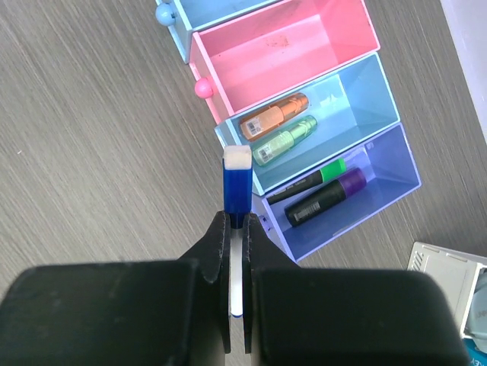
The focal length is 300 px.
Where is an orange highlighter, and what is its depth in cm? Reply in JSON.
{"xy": [259, 123], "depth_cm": 32.4}
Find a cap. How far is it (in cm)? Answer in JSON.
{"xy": [352, 181], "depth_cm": 35.1}
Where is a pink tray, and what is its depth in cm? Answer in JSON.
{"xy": [247, 60], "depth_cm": 32.7}
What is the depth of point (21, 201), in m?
0.289
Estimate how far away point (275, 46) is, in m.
0.333
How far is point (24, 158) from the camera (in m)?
0.286
